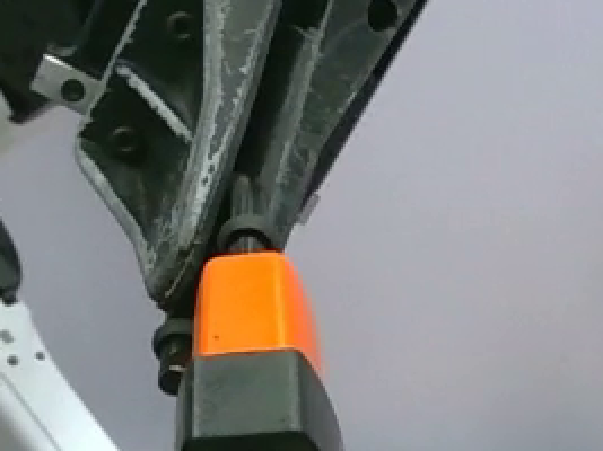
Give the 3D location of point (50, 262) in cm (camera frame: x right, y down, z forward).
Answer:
(-20.3, 3.0, 78.1)

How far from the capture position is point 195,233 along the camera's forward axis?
6.97 inches

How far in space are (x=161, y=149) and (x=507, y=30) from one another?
0.508 metres

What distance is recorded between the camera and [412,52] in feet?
2.302

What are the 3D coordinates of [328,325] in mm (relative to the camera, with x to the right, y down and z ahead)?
(21, 83, 801)

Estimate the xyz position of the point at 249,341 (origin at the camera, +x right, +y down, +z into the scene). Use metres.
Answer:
(-0.007, 0.016, 0.133)

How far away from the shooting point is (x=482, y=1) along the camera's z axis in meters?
0.684

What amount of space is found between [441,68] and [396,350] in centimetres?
23.4

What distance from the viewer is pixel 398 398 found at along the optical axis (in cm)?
82.4

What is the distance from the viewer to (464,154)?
730mm

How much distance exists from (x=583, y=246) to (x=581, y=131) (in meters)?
0.091

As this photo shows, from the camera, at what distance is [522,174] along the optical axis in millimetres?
734

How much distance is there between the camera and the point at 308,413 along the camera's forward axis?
12.1 cm

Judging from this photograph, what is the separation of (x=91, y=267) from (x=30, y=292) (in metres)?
0.060

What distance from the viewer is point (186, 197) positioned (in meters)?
0.181

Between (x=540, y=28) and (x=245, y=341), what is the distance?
1.965 ft

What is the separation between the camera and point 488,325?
0.789 metres
